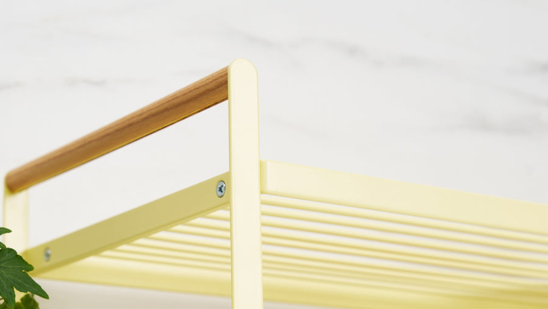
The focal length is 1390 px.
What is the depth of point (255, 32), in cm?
112.8
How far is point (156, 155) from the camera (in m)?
1.07
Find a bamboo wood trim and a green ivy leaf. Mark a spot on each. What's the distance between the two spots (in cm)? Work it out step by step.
Bamboo wood trim: pixel (123, 130), depth ≈ 86.9 cm
Green ivy leaf: pixel (10, 277), depth ≈ 79.9 cm
Offset in the image plane ≈ 11.0 cm
Depth offset = 86.9 − 79.9 = 7.0 cm
Total distance = √(offset in the image plane² + depth offset²) = √(11.0² + 7.0²) = 13.0 cm
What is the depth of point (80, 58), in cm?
105.3
